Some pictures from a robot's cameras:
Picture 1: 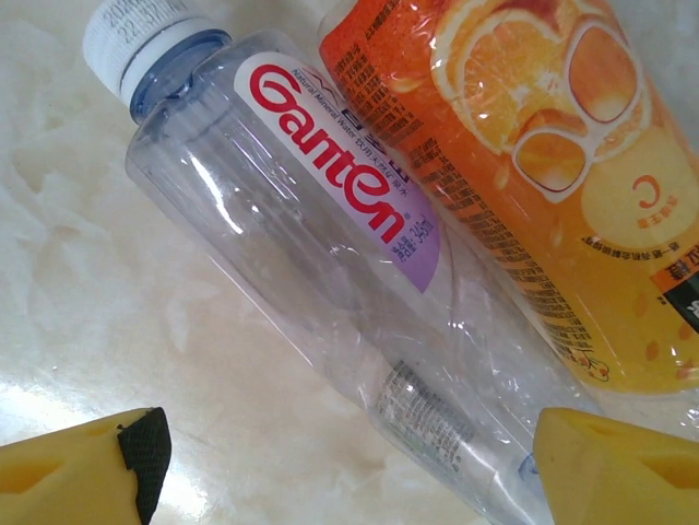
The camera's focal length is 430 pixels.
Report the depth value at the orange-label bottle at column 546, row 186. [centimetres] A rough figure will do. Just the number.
10
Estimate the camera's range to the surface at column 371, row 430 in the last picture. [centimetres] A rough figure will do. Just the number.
16
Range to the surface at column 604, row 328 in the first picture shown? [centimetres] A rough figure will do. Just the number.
11
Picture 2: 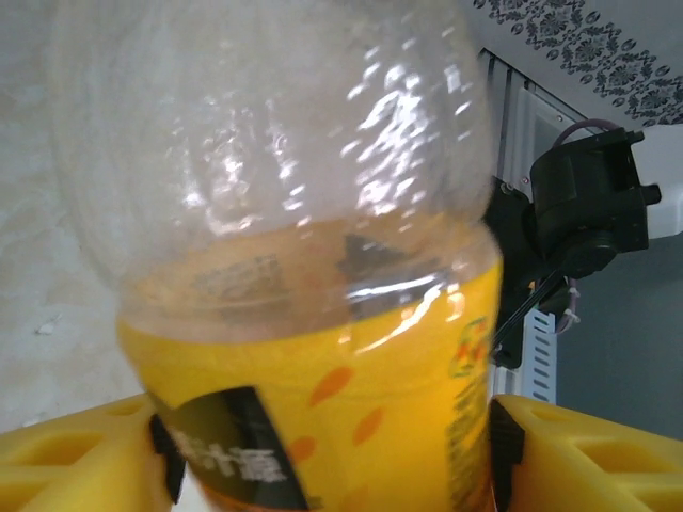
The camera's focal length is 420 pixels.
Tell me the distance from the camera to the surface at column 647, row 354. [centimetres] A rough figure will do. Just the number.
46
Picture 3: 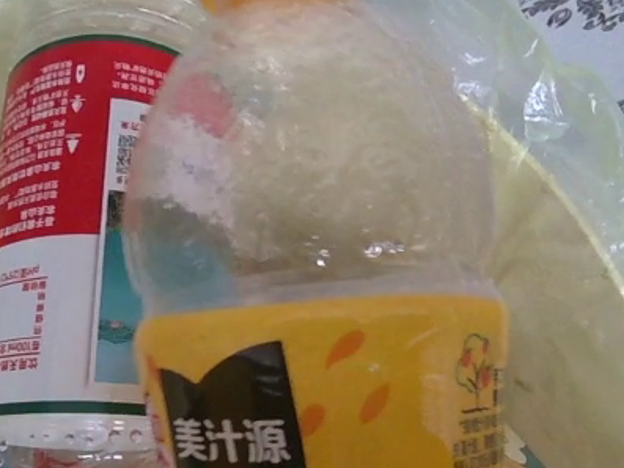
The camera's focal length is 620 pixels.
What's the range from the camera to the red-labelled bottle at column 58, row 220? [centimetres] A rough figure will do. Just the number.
13
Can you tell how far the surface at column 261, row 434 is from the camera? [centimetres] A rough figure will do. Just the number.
7
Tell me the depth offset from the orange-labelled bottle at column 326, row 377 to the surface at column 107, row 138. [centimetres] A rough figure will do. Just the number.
6
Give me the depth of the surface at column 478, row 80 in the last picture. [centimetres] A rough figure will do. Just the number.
19
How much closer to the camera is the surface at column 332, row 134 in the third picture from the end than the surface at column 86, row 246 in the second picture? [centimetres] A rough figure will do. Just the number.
17
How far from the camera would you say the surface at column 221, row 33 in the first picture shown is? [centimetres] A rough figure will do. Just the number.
11
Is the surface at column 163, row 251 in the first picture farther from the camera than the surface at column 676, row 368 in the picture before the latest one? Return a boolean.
False
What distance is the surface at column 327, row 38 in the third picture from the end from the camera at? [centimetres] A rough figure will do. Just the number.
10
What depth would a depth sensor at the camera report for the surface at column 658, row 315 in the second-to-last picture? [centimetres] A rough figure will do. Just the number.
49
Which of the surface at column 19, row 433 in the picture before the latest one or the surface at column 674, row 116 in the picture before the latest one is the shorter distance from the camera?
surface at column 19, row 433 in the picture before the latest one
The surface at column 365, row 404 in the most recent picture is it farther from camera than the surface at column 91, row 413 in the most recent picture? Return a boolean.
False
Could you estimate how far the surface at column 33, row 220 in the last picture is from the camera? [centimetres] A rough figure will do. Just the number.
13
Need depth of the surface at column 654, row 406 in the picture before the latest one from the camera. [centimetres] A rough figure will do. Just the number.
43
